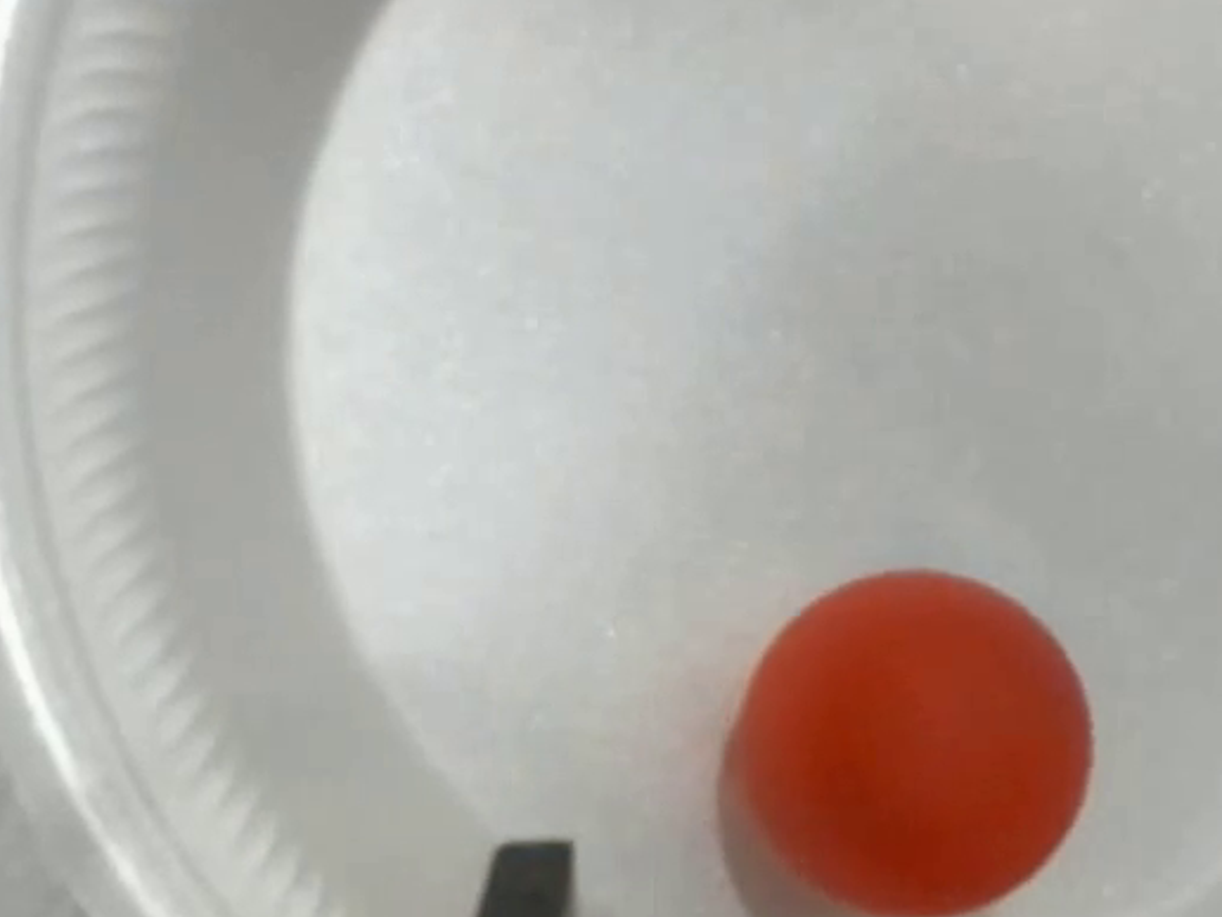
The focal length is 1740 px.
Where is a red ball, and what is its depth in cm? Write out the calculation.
Location: (912, 747)
Endpoints: (792, 621), (1038, 868)
Apparent span = √((1038 - 792)² + (868 - 621)²) = 349 px
True span ≈ 3.9 cm
Distance from the camera = focal length × true span / apparent span = 1740 × 3.9 / 349 = 19.4 cm
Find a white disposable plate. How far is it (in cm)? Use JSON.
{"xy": [628, 226], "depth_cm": 21.0}
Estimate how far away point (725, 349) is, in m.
0.214
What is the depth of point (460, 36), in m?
0.203
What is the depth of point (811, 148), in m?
0.215
